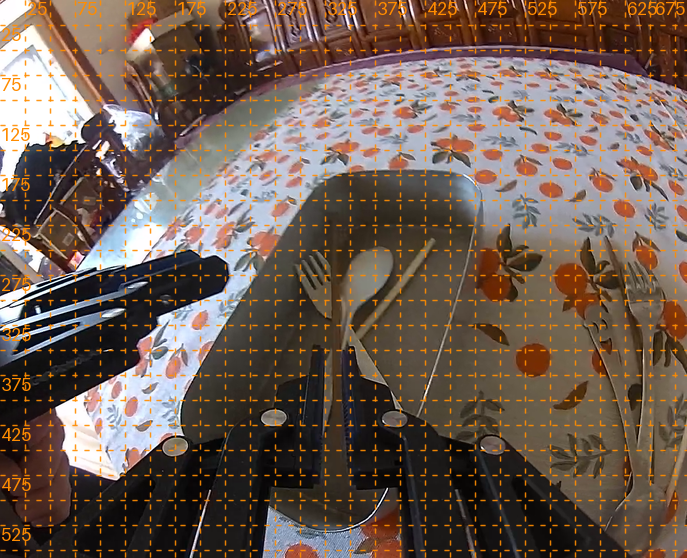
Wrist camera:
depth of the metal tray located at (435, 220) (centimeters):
22
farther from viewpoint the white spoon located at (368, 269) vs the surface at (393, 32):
surface at (393, 32)
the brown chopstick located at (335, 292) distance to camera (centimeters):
21
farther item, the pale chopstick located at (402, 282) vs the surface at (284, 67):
surface at (284, 67)
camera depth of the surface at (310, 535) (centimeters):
13
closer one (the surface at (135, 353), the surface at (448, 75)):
surface at (135, 353)
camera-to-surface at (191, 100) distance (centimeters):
142
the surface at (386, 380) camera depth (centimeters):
18
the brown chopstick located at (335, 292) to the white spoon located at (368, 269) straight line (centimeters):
3
